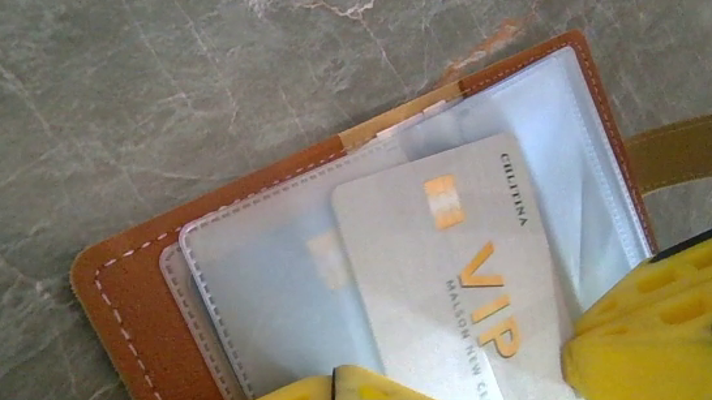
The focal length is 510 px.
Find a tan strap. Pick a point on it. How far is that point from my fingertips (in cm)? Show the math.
Where the fingertips would meet: pixel (341, 396), depth ≈ 9.4 cm
Tan strap: pixel (673, 157), depth ≈ 15.7 cm
Forward = object depth - fingertip depth = 15.7 - 9.4 = 6.3 cm
Right of the fingertips ≈ 10.3 cm
Down from the fingertips ≈ -5.0 cm
Straight-line distance = √(forward² + right² + down²) = √(6.3² + 10.3² + (-5.0)²) = 13.1 cm
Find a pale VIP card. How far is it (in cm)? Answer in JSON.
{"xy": [444, 237], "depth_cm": 11.3}
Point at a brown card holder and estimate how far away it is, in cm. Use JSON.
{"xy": [120, 284], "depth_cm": 8.4}
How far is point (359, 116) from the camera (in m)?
0.120
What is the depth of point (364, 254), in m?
0.104
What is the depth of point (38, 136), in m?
0.084
